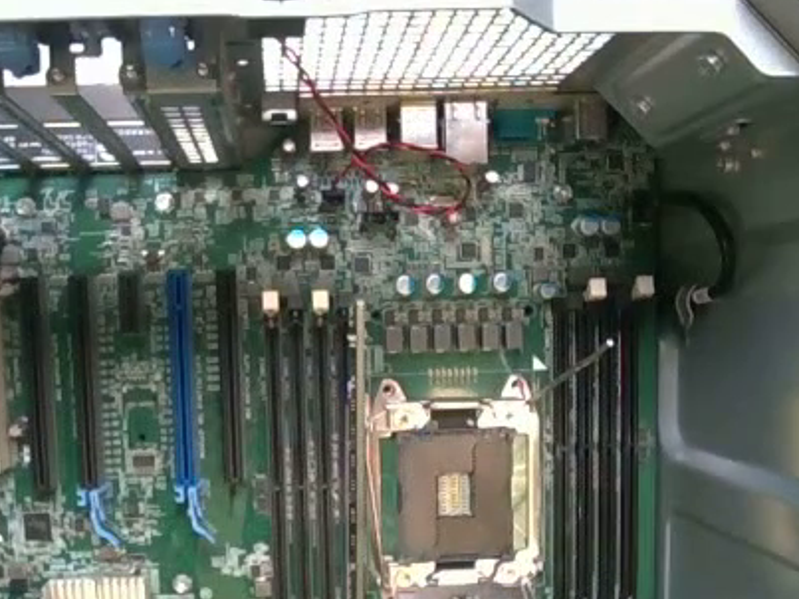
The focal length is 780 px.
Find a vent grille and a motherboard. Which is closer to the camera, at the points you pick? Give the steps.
Vent grille: at (385, 52), depth ≈ 24.9 cm
Motherboard: at (260, 421), depth ≈ 34.3 cm
Comparison: 24.9 < 34.3
Answer: vent grille
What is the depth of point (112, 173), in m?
0.331
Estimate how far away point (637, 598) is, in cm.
35.1
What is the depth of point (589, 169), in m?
0.338
